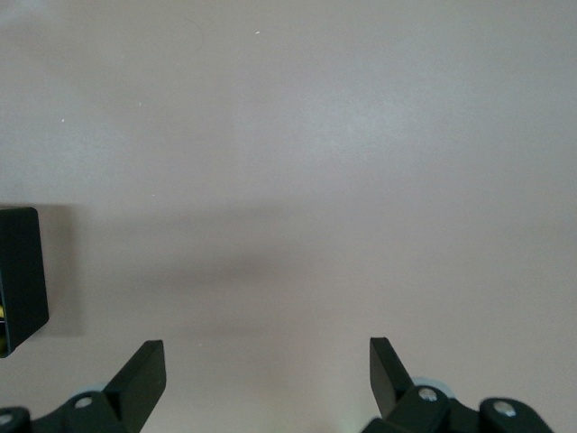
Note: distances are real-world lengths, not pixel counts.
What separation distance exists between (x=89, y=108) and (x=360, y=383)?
696 mm

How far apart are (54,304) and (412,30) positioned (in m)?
0.798

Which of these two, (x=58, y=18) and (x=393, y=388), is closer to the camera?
(x=393, y=388)

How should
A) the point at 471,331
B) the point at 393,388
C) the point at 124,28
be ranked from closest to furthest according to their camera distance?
1. the point at 393,388
2. the point at 124,28
3. the point at 471,331

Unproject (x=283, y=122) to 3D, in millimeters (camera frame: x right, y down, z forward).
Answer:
(-12, -160, 584)

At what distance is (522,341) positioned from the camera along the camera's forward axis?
2.081 ft

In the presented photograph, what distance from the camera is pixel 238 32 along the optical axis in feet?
1.843

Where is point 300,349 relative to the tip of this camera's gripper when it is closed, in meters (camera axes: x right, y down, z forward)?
(0.029, 0.187, 0.490)

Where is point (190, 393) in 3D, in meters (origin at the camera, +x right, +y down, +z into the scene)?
(-0.196, 0.344, 0.678)

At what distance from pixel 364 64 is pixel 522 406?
55.9 centimetres

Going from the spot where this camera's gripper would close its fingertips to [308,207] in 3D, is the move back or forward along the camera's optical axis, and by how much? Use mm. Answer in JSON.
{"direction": "forward", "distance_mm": 443}

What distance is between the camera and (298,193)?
60.3 centimetres

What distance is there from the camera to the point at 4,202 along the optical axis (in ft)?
2.044

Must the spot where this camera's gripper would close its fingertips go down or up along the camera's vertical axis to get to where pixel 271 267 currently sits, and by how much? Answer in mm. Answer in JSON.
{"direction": "down", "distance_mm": 29}

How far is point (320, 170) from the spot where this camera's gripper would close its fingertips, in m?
0.458

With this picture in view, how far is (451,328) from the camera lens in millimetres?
635

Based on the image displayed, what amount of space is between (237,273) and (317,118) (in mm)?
306

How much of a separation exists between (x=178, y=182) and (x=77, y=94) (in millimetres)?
226

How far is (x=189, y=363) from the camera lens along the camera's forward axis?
667 mm

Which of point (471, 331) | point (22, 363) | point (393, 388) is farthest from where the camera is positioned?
point (22, 363)

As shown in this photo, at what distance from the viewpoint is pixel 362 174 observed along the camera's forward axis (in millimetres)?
594

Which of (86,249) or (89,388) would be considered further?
(89,388)

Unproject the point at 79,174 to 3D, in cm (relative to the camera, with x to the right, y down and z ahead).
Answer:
(-37.3, -7.7, 61.2)

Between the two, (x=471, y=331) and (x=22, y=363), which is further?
(x=22, y=363)

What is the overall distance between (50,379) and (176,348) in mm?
268

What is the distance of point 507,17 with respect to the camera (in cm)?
54.3

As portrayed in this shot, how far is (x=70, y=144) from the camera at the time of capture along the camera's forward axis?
60.3 centimetres
